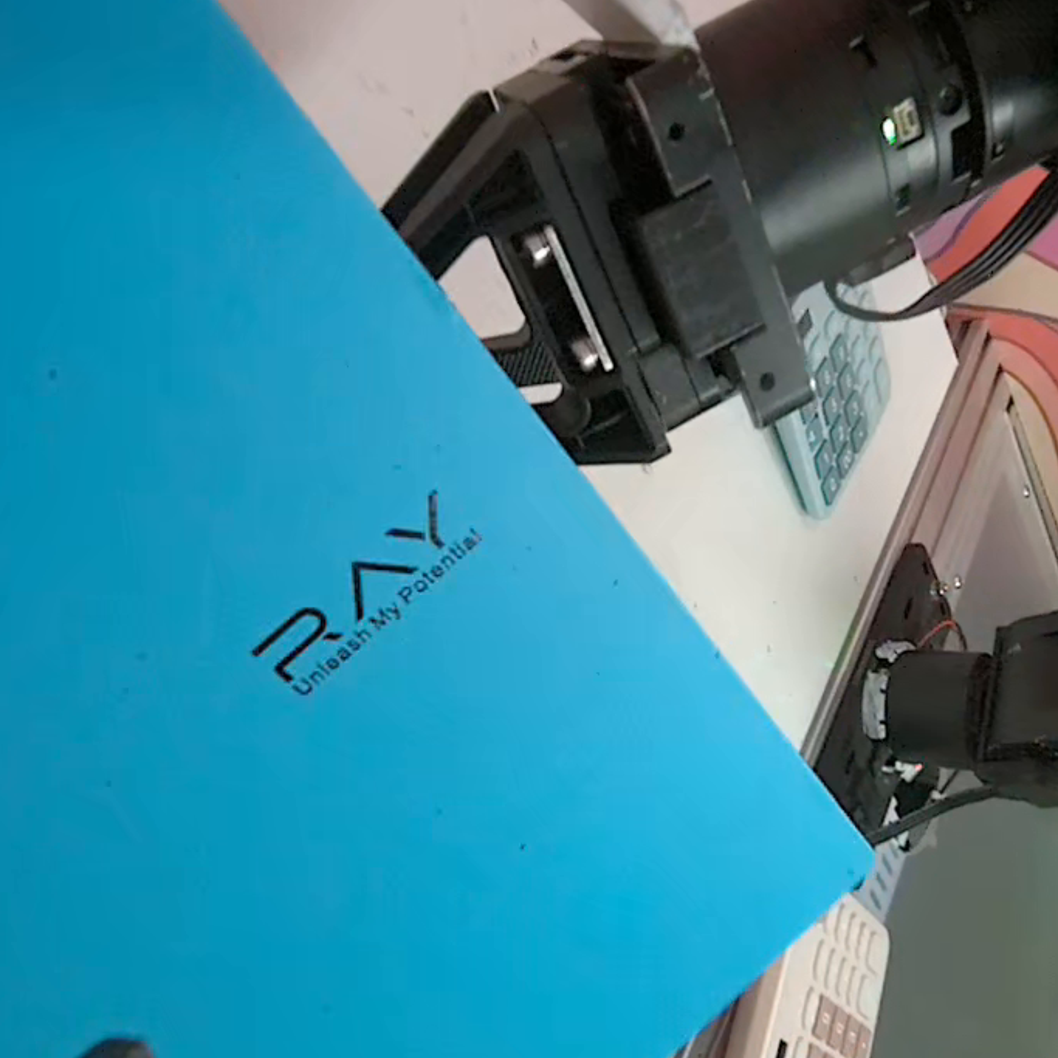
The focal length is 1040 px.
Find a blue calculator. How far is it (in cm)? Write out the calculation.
Pixel: (857, 367)
Edges: (812, 514), (848, 314)
Size in pixels = sqrt((848 - 812)^2 + (514 - 314)^2) = 203 px
Actual size: about 10.3 cm
Depth = focal length * actual size / size in pixels = 1040 * 10.3 / 203 = 52.8 cm
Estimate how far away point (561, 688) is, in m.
0.176
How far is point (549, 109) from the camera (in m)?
0.187
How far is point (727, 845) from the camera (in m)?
0.200
